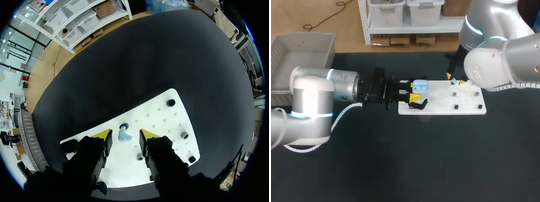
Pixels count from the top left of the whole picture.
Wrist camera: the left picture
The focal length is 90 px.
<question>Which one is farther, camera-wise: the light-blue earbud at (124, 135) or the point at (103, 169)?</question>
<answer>point at (103, 169)</answer>
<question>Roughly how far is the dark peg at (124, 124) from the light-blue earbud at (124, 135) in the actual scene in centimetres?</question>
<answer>2.8</answer>
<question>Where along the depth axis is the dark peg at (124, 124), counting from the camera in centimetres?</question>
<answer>13.6</answer>
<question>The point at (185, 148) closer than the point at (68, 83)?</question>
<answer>yes</answer>
